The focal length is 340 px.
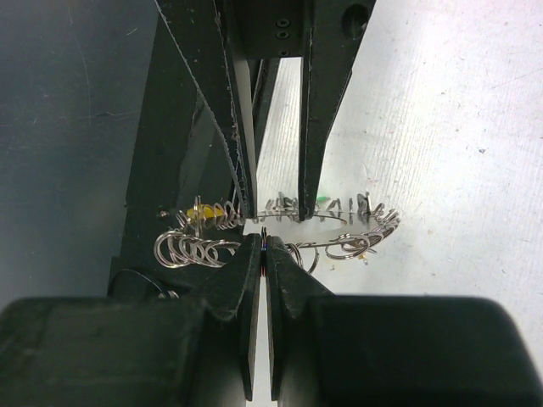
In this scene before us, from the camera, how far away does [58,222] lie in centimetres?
44.2

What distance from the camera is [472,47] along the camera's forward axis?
32.6cm

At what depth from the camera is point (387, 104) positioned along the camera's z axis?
1.133ft

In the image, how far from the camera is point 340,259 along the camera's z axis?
1.181 feet

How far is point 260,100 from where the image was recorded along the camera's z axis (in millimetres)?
377

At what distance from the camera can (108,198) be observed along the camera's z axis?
1.387 ft

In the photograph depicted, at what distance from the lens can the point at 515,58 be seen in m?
0.318

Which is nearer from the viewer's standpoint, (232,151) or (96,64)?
(232,151)

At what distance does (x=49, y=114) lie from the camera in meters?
0.440

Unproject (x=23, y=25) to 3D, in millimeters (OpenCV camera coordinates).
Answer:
(-331, -239, 445)

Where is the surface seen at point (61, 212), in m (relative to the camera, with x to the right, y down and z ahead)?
(-0.277, 0.013, 0.440)

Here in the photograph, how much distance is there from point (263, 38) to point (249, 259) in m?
0.098

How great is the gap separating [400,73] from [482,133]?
0.329 ft

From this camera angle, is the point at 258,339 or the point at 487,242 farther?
the point at 258,339

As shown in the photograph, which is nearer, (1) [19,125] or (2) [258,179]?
(2) [258,179]

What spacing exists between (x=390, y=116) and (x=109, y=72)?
34.3cm

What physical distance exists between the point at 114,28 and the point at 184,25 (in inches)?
15.39
